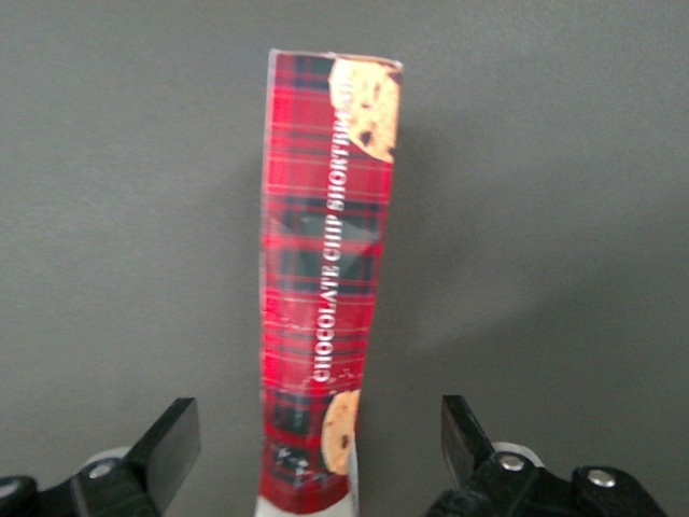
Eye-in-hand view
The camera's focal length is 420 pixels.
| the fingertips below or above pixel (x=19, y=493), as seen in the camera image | above |
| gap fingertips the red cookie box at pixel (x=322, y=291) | 6 cm |
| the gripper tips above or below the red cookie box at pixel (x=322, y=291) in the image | below |
